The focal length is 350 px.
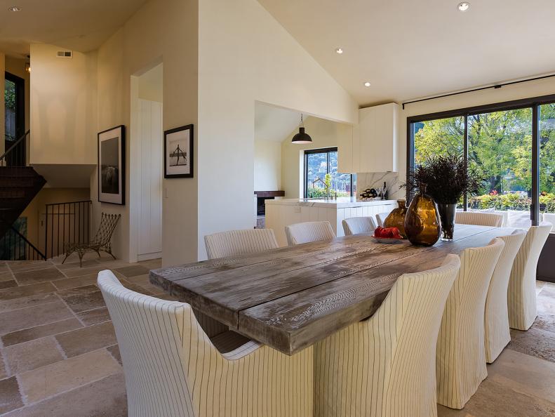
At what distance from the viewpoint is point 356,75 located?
5203 millimetres

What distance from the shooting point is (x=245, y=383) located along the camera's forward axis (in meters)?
1.12

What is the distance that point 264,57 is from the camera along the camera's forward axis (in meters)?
4.29

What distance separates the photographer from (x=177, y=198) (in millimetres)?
4000

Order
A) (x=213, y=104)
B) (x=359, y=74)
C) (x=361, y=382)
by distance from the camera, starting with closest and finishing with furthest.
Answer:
(x=361, y=382), (x=213, y=104), (x=359, y=74)

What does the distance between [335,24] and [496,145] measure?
9.04ft

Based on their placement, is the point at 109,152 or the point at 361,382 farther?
the point at 109,152

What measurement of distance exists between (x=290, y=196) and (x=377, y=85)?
425 cm

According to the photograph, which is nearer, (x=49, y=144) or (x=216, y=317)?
(x=216, y=317)

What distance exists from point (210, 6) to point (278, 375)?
3.72 m

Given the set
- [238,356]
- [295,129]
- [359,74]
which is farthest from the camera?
[295,129]

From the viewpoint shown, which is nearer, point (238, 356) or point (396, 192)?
point (238, 356)

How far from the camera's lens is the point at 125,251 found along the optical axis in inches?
205

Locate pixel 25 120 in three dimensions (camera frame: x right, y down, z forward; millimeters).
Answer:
(-5161, -1804, 7215)

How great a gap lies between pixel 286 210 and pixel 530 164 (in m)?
3.26

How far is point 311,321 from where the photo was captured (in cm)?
108

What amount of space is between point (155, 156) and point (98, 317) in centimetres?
281

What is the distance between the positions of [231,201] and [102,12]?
122 inches

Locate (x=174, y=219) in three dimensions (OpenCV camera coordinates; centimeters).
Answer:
(-119, 12, 405)

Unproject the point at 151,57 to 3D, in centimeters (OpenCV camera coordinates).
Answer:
(-158, -189, 440)

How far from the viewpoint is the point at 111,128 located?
5422mm

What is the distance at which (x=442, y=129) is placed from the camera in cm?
537

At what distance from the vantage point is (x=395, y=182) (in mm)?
5852
